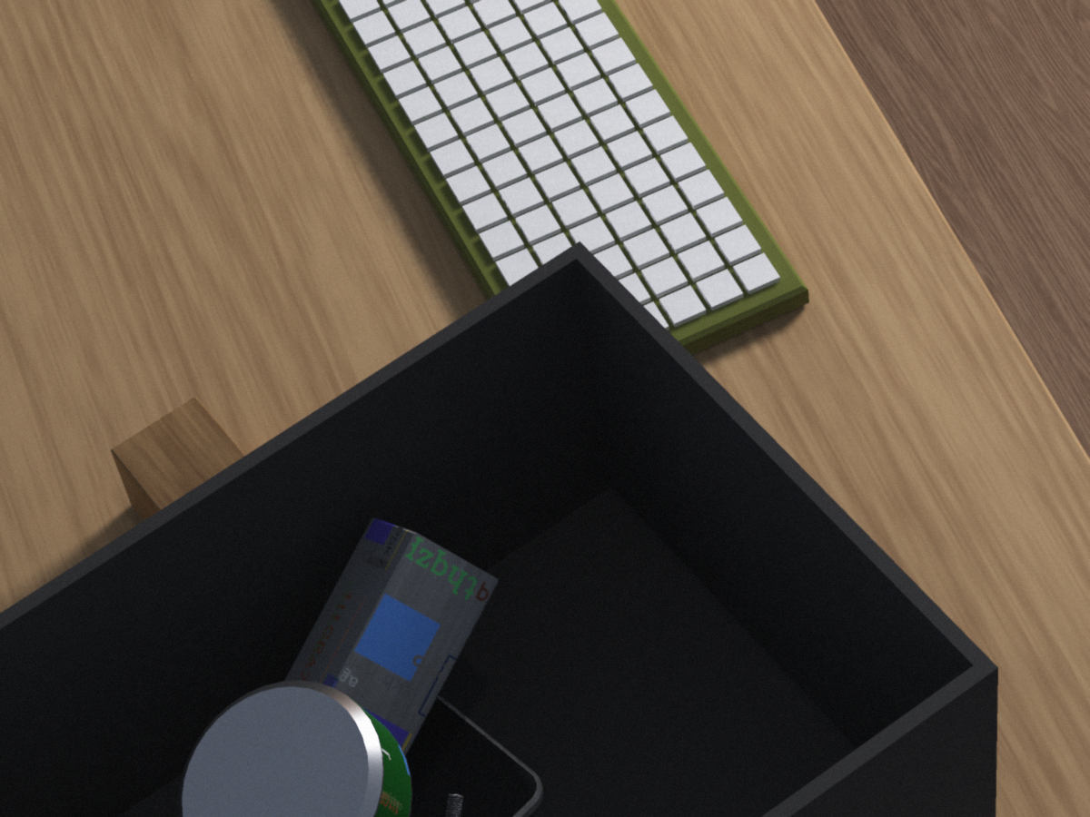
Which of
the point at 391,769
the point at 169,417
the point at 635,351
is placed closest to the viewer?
the point at 391,769

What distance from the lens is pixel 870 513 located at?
145.4 cm

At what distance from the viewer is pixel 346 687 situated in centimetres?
130.5

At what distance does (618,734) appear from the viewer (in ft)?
4.59

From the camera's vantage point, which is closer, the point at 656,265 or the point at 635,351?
the point at 635,351

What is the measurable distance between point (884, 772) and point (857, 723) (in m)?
0.16

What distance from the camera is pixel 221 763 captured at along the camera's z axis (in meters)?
1.24

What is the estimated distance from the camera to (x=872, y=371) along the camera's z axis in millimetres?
1497

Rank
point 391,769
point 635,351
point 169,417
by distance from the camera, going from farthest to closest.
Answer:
point 169,417
point 635,351
point 391,769

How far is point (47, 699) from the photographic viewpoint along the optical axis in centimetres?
131.3

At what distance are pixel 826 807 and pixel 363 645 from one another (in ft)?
0.70

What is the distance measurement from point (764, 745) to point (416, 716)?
16.1 centimetres

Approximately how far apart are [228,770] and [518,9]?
0.52 meters

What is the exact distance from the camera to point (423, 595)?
1.31 m

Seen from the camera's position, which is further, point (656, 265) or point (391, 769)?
point (656, 265)

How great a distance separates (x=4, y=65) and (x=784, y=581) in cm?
54.5

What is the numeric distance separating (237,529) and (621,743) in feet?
0.65

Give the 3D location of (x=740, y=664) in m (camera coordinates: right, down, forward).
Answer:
(0.084, 0.110, 1.413)

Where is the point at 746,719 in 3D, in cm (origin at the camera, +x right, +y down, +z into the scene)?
(8.5, 13.2, 139.7)

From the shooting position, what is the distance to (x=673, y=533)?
143.4 cm

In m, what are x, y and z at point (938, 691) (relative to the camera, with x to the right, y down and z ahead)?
(0.144, 0.103, 1.204)

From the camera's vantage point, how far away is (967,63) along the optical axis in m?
2.69

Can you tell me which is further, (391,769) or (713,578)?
(713,578)
